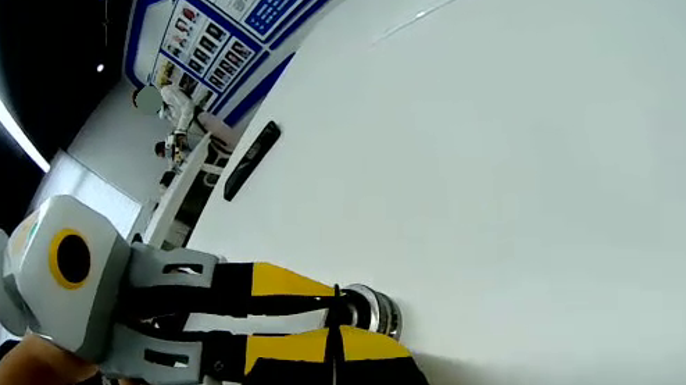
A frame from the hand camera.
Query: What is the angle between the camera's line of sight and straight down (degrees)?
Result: 59 deg.
